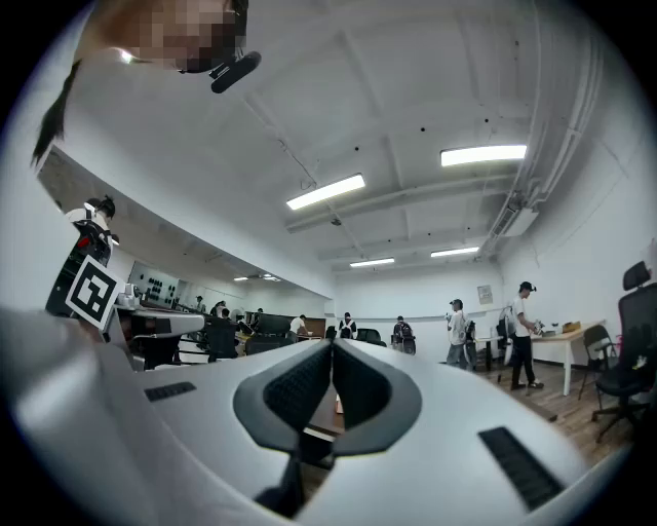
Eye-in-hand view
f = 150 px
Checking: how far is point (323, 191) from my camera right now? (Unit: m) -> Approximately 1.967 meters.
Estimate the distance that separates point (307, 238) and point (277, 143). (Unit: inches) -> Just about 106.3 inches.
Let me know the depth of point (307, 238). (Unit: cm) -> Point (307, 238) sits about 444.6 centimeters away.
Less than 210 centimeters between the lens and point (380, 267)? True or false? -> False.
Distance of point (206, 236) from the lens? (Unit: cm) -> Close to 215.1 centimeters.
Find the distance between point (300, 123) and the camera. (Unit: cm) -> Estimated at 176.1 centimeters.
